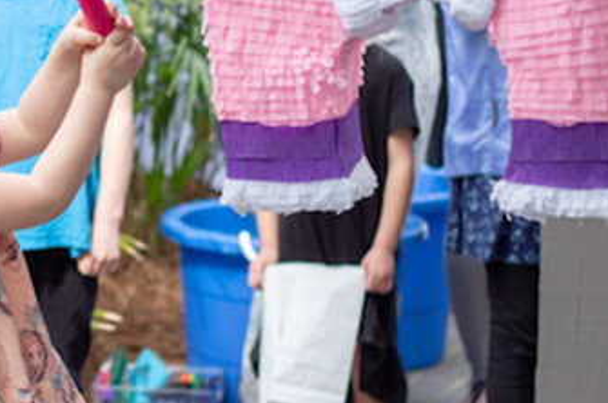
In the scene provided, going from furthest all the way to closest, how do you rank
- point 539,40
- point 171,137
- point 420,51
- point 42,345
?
point 171,137
point 420,51
point 42,345
point 539,40

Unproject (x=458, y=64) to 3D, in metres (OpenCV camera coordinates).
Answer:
(0.28, -0.25, 3.04)

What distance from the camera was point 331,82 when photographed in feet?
5.38

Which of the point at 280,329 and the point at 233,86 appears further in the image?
the point at 280,329

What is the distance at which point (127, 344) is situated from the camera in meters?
4.45

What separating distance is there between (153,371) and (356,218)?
0.89 metres

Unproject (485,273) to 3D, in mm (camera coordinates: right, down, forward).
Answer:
(357, 141, 3333)

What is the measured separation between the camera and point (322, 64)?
1.63 m

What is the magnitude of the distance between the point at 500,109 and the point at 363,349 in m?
0.53

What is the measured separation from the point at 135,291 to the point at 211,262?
3.12 ft

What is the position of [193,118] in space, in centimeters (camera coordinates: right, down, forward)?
(-31, -23, 465)

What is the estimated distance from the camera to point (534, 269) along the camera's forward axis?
2980mm

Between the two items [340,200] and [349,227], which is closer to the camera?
[340,200]

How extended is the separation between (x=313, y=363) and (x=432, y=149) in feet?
3.57

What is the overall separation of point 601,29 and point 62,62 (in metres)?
0.62

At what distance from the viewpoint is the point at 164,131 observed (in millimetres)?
4550

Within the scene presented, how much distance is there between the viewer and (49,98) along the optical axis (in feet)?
6.26

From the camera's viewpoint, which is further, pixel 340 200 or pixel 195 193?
pixel 195 193

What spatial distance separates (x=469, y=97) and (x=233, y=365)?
109 centimetres

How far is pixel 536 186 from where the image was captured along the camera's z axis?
1.61 m

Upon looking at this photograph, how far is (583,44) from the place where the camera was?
1.57 metres

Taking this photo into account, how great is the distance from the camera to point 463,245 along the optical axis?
3.06 m

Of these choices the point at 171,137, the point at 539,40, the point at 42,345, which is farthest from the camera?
the point at 171,137
